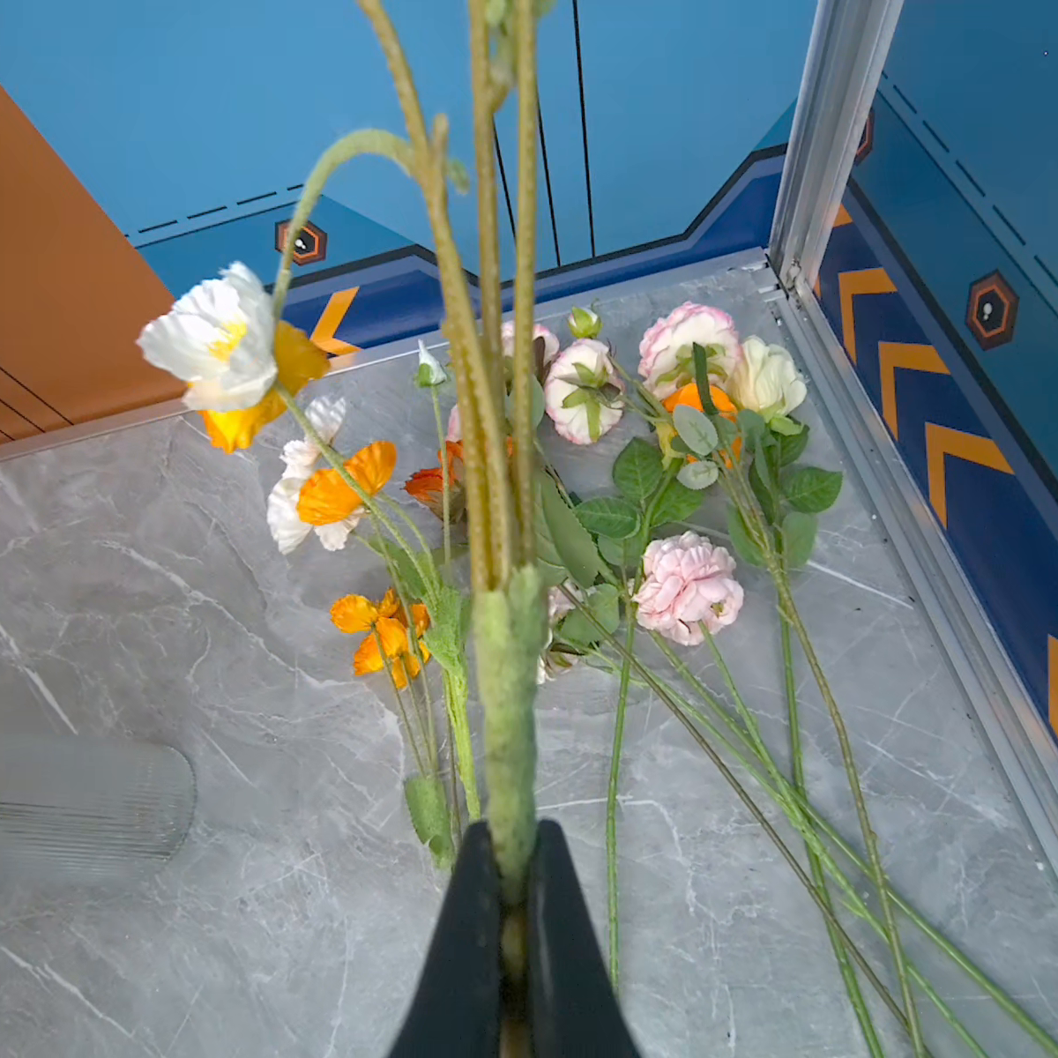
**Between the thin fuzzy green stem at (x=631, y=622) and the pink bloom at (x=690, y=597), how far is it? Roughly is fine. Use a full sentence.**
In the real scene, the pink bloom at (x=690, y=597) and the thin fuzzy green stem at (x=631, y=622) are separated by 47 millimeters, point to point.

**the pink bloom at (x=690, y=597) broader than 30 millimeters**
Yes.

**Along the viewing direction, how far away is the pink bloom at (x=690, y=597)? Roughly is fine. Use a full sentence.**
The distance from the camera to the pink bloom at (x=690, y=597) is 389 millimeters.

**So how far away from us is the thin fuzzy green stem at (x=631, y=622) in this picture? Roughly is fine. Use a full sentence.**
Measured from the camera, the thin fuzzy green stem at (x=631, y=622) is 415 millimeters away.

